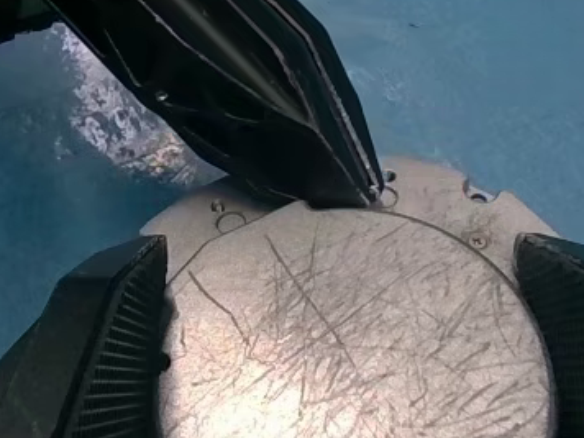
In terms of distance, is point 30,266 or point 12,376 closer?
point 12,376

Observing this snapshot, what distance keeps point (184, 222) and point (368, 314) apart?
37 mm

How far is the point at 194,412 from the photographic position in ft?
0.288

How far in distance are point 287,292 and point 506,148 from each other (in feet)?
0.318

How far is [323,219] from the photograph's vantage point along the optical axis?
10.6cm

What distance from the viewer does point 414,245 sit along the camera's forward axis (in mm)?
102

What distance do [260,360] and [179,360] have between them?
0.037 ft

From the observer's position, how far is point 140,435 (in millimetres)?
84

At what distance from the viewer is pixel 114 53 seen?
0.357 feet

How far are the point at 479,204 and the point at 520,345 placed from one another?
0.100ft

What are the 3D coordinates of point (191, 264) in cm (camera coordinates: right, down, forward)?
(-1.6, 0.7, 10.2)

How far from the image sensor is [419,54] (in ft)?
0.629

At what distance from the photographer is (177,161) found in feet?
0.564

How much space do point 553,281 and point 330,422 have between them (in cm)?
3.6

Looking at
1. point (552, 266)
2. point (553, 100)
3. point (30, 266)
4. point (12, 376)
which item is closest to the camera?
point (12, 376)

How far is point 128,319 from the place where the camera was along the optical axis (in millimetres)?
80

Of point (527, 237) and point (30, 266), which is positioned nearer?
point (527, 237)

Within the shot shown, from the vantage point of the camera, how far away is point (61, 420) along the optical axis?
0.063 m

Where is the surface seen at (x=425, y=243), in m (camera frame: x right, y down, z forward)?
(0.021, 0.004, 0.103)

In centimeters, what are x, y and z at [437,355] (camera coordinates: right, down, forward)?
(2.0, 1.9, 9.1)

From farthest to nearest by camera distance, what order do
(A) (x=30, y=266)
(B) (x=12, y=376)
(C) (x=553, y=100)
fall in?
(C) (x=553, y=100) > (A) (x=30, y=266) > (B) (x=12, y=376)

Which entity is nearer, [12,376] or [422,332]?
[12,376]

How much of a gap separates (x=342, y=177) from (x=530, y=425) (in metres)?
0.045
